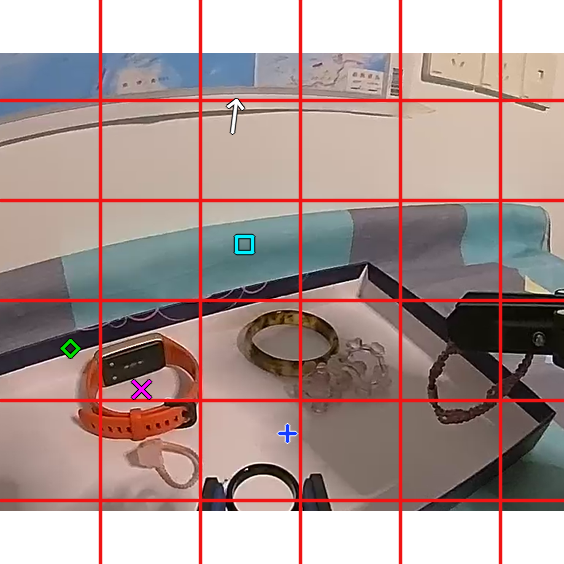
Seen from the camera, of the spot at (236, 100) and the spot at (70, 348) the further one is the spot at (236, 100).
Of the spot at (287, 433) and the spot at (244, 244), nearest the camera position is the spot at (287, 433).
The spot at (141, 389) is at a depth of 25 centimetres.
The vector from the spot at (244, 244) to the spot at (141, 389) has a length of 16 centimetres.
